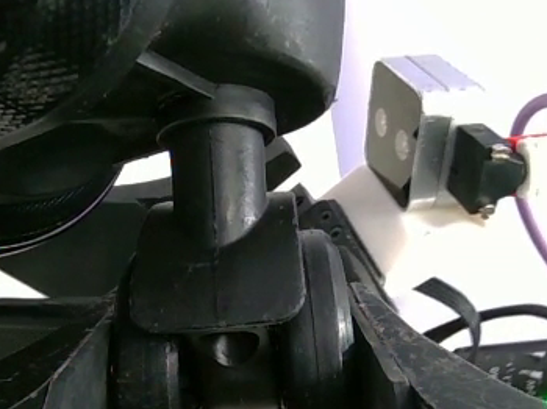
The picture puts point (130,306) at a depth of 11.4 cm.
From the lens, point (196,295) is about 11.3 cm away.
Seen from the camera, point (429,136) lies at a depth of 18.8 cm.
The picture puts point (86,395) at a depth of 10.0 cm.
